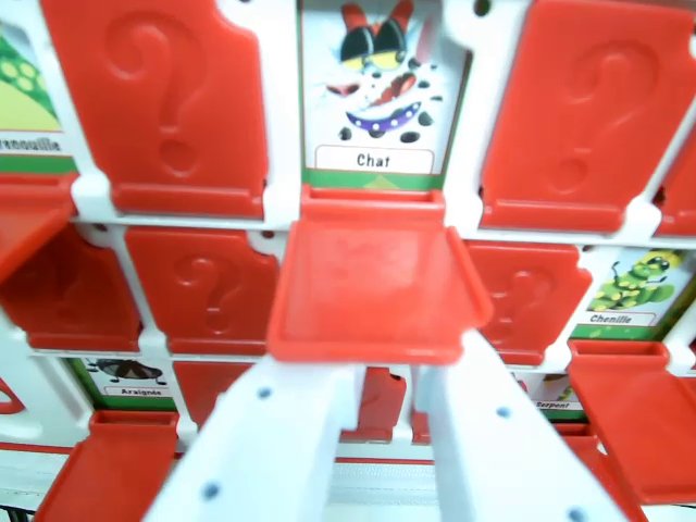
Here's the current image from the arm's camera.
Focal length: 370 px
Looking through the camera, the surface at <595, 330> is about 9.6 cm away.
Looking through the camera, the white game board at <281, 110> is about 5.8 cm away.
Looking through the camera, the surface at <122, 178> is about 6.3 cm away.
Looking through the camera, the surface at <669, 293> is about 8.8 cm away.
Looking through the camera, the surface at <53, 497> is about 9.5 cm away.
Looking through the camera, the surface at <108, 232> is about 7.2 cm away.
